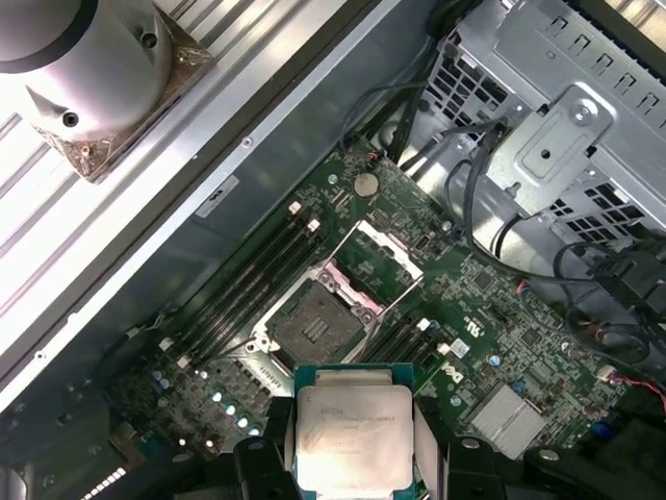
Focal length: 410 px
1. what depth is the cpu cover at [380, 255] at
~33.8cm
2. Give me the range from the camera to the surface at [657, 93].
~26.0cm
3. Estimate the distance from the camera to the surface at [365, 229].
~32.9cm
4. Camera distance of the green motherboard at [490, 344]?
~33.1cm
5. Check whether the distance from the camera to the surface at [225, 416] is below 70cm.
Yes
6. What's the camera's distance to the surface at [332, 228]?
~34.1cm
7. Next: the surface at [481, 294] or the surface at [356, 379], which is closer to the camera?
The surface at [356, 379]
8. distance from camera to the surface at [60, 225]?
~37.2cm
